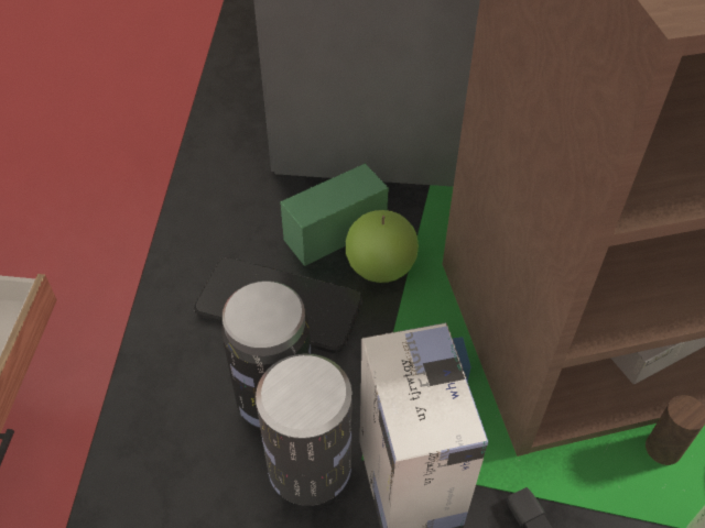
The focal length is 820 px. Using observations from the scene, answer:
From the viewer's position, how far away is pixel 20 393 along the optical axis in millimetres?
1452

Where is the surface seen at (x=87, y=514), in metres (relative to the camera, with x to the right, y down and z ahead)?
(-0.203, 0.192, 0.638)

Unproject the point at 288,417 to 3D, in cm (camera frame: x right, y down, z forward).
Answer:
(-4.3, 10.3, 55.3)

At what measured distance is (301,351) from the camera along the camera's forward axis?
2.000ft

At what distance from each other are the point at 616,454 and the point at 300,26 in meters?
0.452

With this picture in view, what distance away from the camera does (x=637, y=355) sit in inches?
26.55

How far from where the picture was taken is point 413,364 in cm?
54.1

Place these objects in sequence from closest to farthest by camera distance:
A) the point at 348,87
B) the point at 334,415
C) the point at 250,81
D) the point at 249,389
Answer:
the point at 334,415
the point at 249,389
the point at 348,87
the point at 250,81

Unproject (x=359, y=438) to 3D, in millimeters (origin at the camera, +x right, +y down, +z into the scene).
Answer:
(6, 144, 678)

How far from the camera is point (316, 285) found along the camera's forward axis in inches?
30.17

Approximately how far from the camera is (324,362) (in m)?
0.581

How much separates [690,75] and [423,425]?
0.293 metres

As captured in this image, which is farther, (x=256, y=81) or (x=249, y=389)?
(x=256, y=81)

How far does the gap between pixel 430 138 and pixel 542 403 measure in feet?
1.031

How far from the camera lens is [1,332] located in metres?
1.326

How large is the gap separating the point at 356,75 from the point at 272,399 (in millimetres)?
335

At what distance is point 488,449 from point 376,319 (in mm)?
158

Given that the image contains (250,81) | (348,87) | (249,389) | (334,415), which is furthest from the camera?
(250,81)

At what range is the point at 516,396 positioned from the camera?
0.641 m

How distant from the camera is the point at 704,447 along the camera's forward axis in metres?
0.671

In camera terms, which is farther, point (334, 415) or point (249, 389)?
point (249, 389)

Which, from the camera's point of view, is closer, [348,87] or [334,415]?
[334,415]

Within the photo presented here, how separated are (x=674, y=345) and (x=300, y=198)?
35.6 cm
